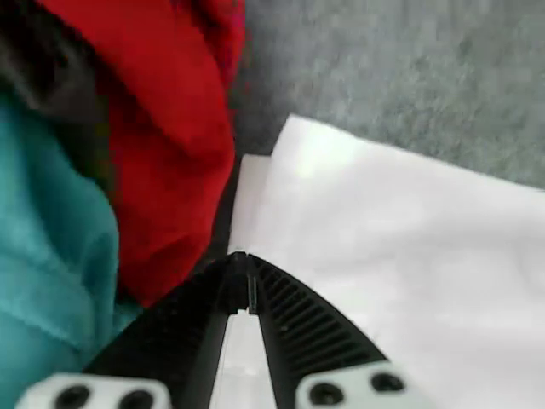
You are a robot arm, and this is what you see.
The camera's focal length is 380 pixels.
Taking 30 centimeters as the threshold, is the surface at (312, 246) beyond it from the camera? no
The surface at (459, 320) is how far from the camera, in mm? 161 millimeters
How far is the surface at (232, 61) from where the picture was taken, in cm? 14.4 centimeters
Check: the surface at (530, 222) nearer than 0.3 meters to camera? yes
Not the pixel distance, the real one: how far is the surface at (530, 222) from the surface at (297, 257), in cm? 9.6 centimeters
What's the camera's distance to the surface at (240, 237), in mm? 158 millimeters
